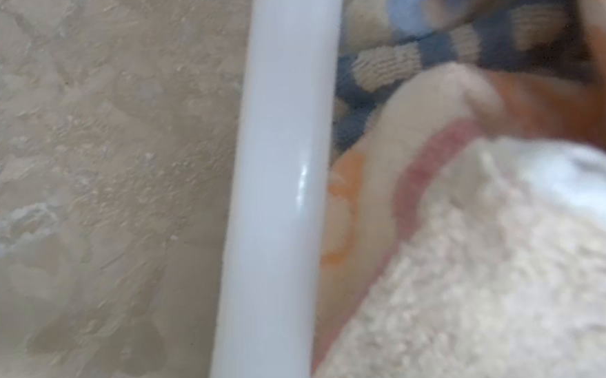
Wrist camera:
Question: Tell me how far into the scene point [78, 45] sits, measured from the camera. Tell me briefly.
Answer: I'd estimate 177mm.

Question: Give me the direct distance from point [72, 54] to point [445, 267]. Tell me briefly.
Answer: Straight line: 168mm.

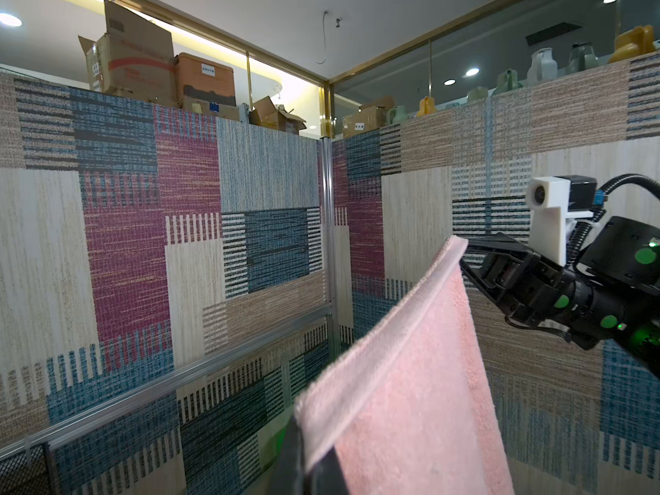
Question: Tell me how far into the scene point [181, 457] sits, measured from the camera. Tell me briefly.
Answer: I'd estimate 651mm.

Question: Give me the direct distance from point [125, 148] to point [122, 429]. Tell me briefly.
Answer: Straight line: 535mm.

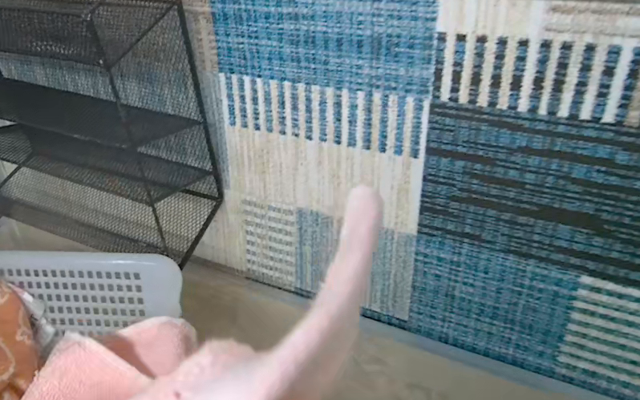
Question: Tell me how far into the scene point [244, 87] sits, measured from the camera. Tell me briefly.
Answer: I'd estimate 560mm.

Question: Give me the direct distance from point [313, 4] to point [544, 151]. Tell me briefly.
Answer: Straight line: 226mm.

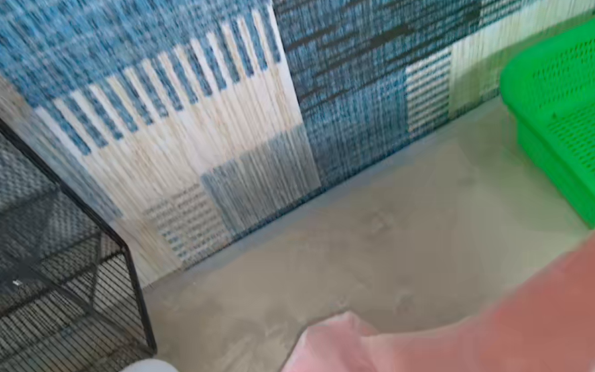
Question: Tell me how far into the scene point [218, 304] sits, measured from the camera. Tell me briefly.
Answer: I'd estimate 533mm.

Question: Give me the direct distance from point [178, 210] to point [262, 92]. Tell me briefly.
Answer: Straight line: 160mm.

